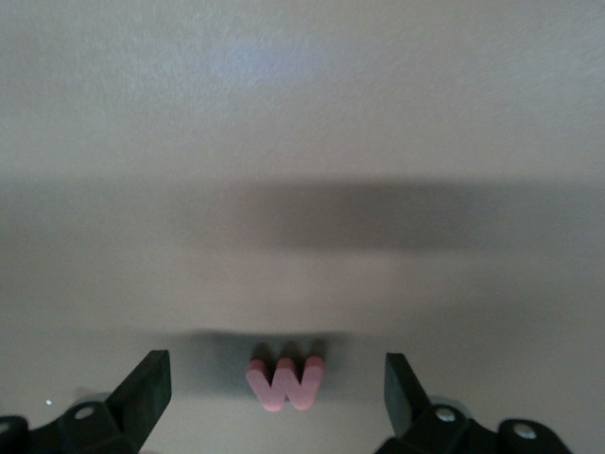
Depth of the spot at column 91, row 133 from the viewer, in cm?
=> 15 centimetres, roughly.
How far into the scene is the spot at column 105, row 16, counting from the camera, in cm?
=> It's about 14 centimetres away.
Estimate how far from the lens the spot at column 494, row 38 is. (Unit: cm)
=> Roughly 14 centimetres from the viewpoint.
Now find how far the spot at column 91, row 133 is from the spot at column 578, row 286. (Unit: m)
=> I'd say 0.22 metres.
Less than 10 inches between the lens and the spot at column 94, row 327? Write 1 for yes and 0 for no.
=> 1
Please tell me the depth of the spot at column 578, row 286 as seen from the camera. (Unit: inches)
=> Its depth is about 6 inches.
